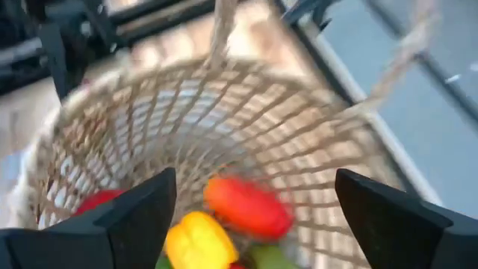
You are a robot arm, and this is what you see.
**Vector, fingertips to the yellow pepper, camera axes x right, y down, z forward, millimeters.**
(-51, 102, 154)

